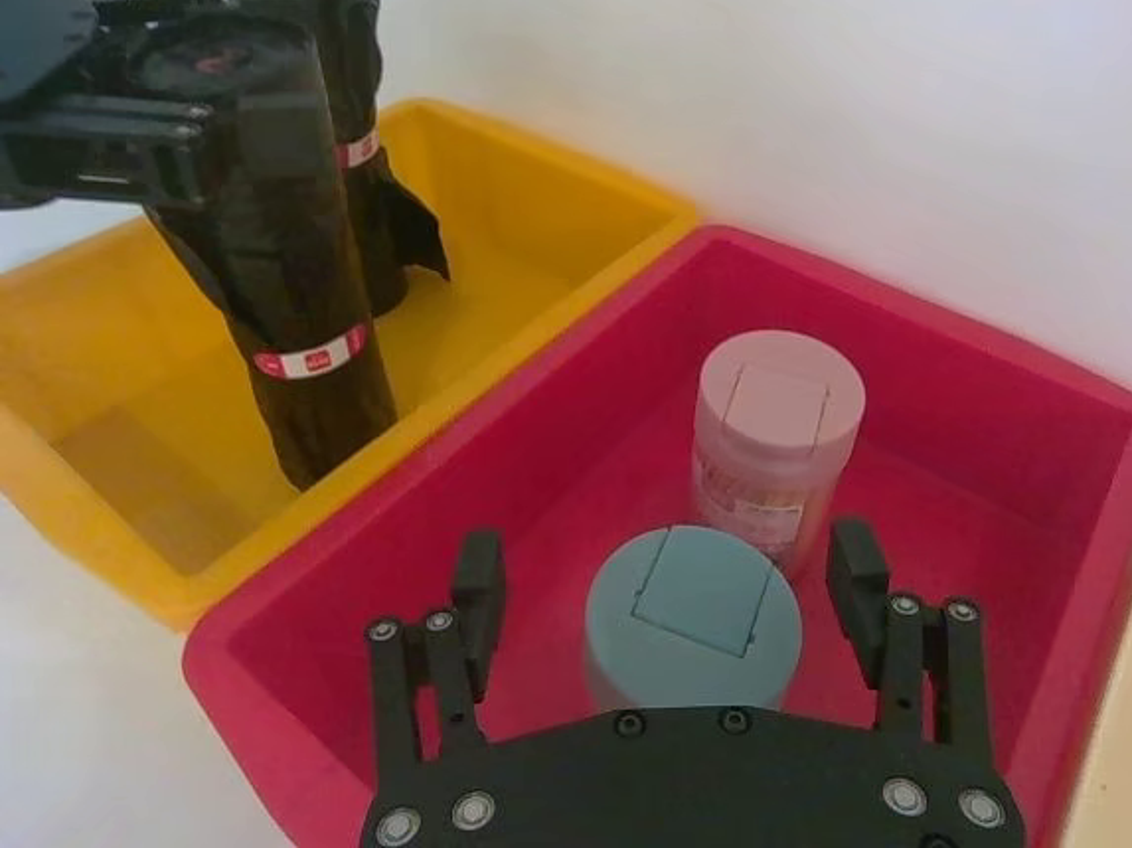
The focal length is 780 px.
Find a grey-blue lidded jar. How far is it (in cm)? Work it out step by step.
Location: (692, 621)
Edges: (585, 616), (799, 616)
Apparent size = 799 - 585 = 214 px
True size ≈ 4.8 cm
Depth = focal length · true size / apparent size = 780 · 4.8 / 214 = 17.5 cm
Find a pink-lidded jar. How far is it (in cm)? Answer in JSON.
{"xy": [775, 414], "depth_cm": 22.5}
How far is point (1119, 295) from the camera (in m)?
0.248
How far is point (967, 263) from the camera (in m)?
0.276
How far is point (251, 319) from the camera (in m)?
0.230
